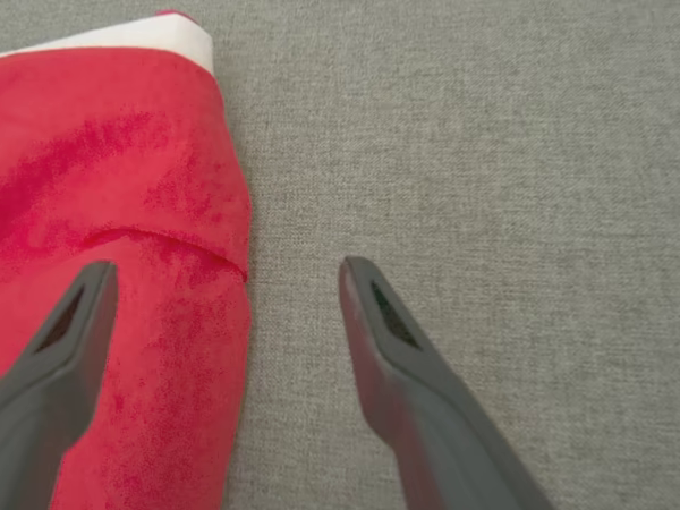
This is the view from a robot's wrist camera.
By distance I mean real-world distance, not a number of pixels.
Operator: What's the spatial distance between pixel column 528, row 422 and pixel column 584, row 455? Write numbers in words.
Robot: fourteen millimetres
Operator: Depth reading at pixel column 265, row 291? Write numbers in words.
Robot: one hundred sixty-seven millimetres
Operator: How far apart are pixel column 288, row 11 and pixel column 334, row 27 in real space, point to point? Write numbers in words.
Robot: twenty-two millimetres
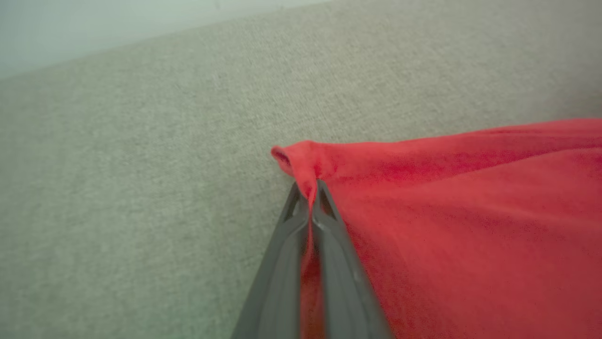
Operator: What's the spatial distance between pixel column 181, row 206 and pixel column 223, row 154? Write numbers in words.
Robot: twenty-nine millimetres
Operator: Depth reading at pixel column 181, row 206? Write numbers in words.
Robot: ninety-two millimetres
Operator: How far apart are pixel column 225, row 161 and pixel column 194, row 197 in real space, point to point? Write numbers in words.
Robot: twenty millimetres
